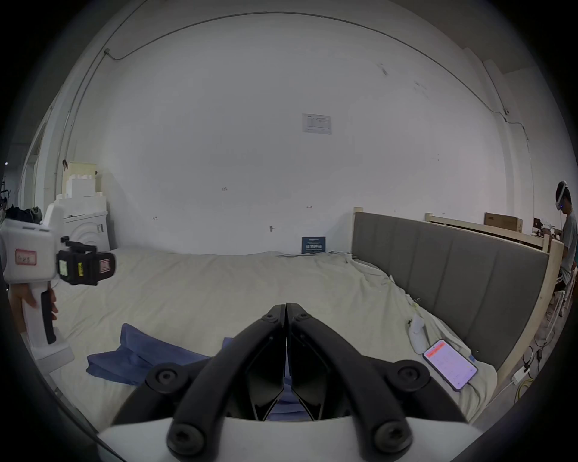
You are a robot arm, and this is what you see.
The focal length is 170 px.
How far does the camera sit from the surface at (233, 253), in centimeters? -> Looks like 121.2 cm.
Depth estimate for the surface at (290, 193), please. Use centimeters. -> Approximately 117.8 cm.
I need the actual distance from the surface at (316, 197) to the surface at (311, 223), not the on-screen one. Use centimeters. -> Estimated: 19.1 cm.
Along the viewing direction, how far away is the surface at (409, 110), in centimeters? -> Maybe 110.3 cm.
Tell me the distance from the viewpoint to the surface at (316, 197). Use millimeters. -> Maybe 1195 mm.
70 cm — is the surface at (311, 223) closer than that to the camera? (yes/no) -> No.
